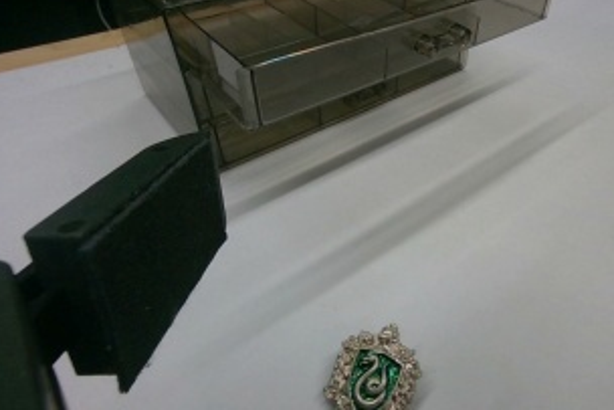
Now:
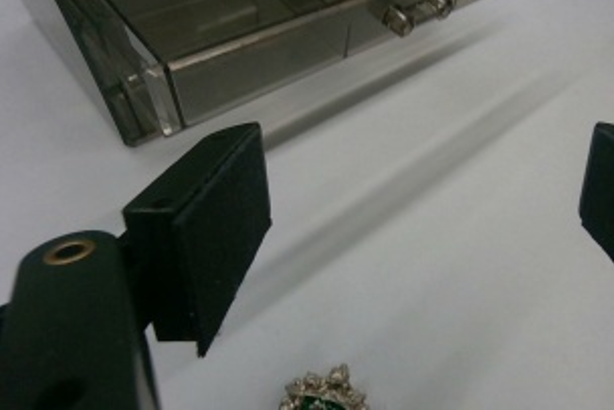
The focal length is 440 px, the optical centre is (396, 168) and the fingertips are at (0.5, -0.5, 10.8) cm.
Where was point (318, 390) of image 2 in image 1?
[372, 344]
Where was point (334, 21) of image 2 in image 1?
[375, 45]
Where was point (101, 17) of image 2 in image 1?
[204, 63]
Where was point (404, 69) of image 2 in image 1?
[441, 110]
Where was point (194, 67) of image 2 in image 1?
[271, 67]
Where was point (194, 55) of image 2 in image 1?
[271, 59]
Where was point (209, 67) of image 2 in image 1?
[281, 72]
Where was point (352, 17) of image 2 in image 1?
[389, 44]
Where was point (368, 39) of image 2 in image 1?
[403, 69]
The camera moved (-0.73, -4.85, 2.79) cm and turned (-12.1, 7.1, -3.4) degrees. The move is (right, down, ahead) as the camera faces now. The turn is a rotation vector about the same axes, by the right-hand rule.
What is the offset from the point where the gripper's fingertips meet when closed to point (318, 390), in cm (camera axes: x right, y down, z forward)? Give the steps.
In image 1: (372, 344)
Lens distortion: small
Without the rotation = (372, 344) rotated by (12.1, -7.1, 3.4) degrees = (312, 242)
Disparity in y = 242 - 390 = -148 px
Pixels from centre = 242 - 168 = 74 px
Depth = (focal length * move down - pixels from centre * move ahead) / disparity = (440 * (-4.85) - 74 * 2.79) / (-148) = (-2134 - 206.46) / (-148) = -2340.46 / (-148) = 15.8 cm
Right of the camera = (x - centre x) * depth / focal length = (318 - 396) * 15.8 / 440 = -2.8 cm
Down from the camera = (y - centre y) * depth / focal length = (390 - 168) * 15.8 / 440 = 8.0 cm
From the fingertips = (right, down, depth) - fingertips = (-2.8, 8.0, 15.8) - (0.5, -0.5, 10.8) = (-3.3, 8.5, 5.0) cm
Between the fingers? no
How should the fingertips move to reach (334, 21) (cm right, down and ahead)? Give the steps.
In image 1: (375, 45)
Lens distortion: small
Without the rotation = (375, 45) rotated by (12.1, -7.1, 3.4) degrees = (326, -69)
Disparity in y = -69 - 21 = -90 px
Pixels from centre = -69 - 168 = -237 px
Depth = (focal length * move down - pixels from centre * move ahead) / disparity = (440 * (-4.85) - (-237) * 2.79) / (-90) = (-2134 - (-661.23)) / (-90) = -1472.77 / (-90) = 16.4 cm
Right of the camera = (x - centre x) * depth / focal length = (334 - 396) * 16.4 / 440 = -2.3 cm
Down from the camera = (y - centre y) * depth / focal length = (21 - 168) * 16.4 / 440 = -5.5 cm
From the fingertips = (right, down, depth) - fingertips = (-2.3, -5.5, 16.4) - (0.5, -0.5, 10.8) = (-2.8, -5.0, 5.6) cm
Between the fingers? no
